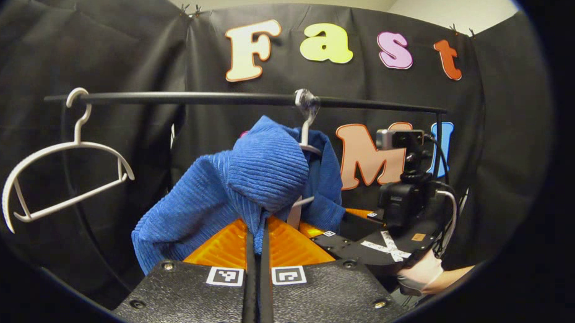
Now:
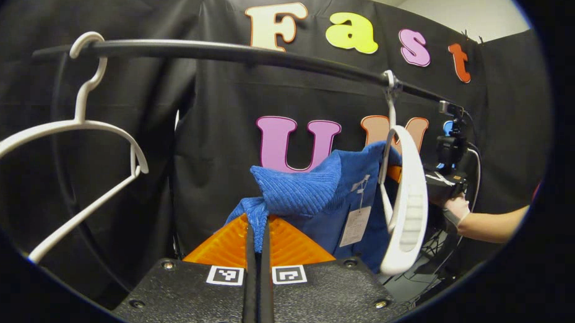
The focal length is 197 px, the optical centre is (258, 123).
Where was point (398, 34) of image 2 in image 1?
[376, 39]
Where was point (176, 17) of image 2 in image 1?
[162, 45]
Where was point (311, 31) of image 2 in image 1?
[286, 47]
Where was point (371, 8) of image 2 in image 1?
[346, 15]
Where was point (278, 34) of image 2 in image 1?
[255, 54]
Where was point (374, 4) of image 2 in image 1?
[350, 11]
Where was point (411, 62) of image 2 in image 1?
[391, 66]
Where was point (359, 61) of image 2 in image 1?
[334, 72]
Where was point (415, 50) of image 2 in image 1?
[395, 53]
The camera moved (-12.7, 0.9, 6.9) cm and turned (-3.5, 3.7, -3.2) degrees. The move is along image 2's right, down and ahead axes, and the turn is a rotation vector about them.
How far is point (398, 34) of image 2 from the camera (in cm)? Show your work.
In image 1: (376, 39)
Lens distortion: too large to triangulate
Depth by eye ≈ 67.1 cm
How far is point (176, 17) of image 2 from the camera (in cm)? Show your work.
In image 1: (162, 45)
Lens distortion: too large to triangulate
Depth by eye ≈ 63.1 cm
